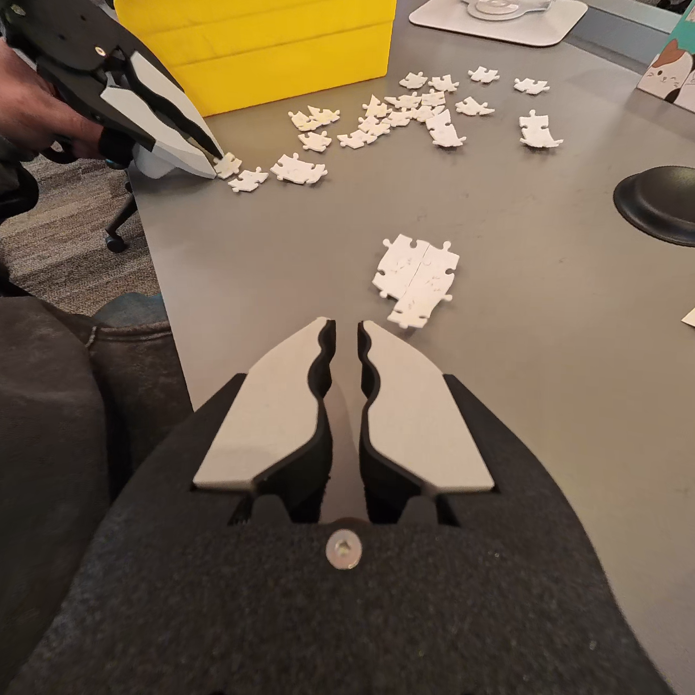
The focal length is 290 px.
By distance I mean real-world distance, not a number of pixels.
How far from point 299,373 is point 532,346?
0.172 metres

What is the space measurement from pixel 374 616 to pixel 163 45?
0.457 m

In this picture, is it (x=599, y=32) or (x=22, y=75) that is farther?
(x=599, y=32)

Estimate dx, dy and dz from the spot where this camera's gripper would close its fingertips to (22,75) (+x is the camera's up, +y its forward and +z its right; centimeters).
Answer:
(20.4, 8.7, -25.5)

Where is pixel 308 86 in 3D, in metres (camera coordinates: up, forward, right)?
(0.321, 0.359, -0.048)

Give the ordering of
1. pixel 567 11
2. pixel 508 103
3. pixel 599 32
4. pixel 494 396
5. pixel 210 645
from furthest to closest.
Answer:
pixel 567 11
pixel 599 32
pixel 508 103
pixel 494 396
pixel 210 645

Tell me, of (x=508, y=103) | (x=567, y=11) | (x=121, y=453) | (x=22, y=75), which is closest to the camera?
(x=121, y=453)

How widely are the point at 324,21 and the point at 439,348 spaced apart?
0.377 meters

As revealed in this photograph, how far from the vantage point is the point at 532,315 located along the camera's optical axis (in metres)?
0.206

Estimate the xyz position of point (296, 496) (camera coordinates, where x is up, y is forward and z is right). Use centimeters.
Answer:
(-3.7, 7.3, -1.3)

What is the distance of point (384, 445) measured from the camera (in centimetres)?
7.1

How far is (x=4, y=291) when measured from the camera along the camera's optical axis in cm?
56.4

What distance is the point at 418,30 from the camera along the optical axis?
436 mm

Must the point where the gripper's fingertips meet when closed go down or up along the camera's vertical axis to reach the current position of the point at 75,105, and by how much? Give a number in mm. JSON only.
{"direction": "up", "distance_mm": 171}

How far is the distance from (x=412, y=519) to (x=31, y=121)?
15.91 inches

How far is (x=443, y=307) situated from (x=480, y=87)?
1.082 feet

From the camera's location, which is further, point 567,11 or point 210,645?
point 567,11

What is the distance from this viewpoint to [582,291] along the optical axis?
0.212 meters

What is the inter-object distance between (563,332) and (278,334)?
0.197 meters

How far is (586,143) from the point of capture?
29.1 centimetres

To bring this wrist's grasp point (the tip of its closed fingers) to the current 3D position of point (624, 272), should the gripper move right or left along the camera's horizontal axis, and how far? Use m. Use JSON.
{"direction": "right", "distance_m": 0.208}

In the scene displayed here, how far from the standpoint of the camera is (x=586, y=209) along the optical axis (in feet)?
0.818

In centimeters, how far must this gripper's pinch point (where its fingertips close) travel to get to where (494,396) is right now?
10.8

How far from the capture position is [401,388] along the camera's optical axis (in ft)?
0.289

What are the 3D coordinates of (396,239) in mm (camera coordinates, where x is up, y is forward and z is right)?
(92, 247, 41)

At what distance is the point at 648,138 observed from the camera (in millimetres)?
289
